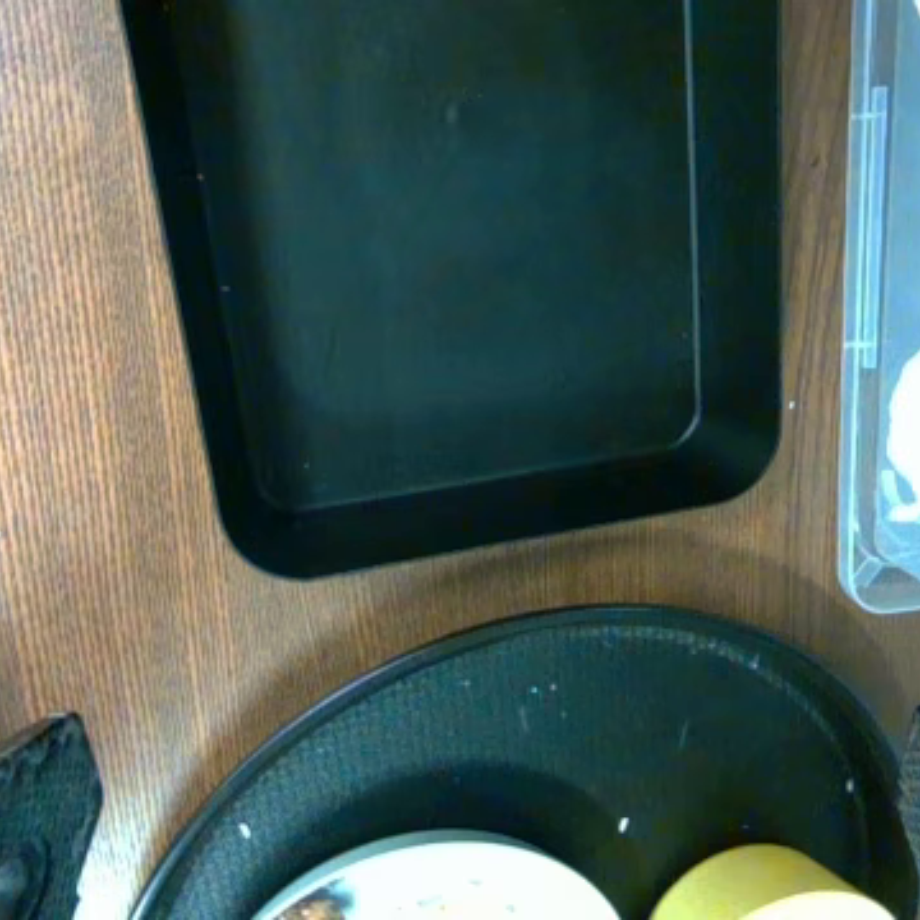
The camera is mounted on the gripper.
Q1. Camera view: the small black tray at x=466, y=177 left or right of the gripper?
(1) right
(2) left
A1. 2

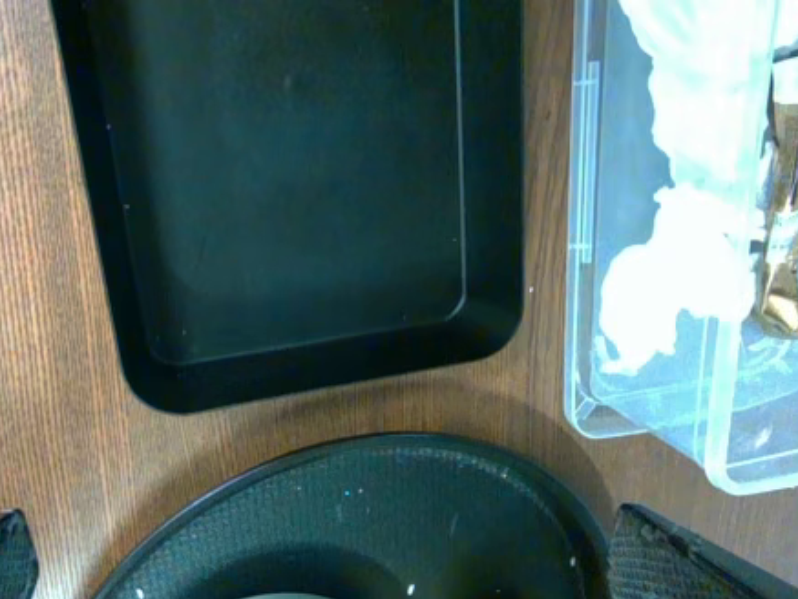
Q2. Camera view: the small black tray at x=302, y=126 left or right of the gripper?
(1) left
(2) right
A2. 1

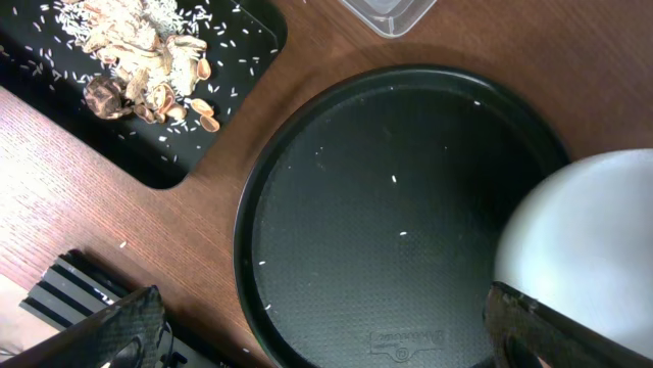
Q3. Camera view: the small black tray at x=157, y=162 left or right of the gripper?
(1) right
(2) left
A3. 2

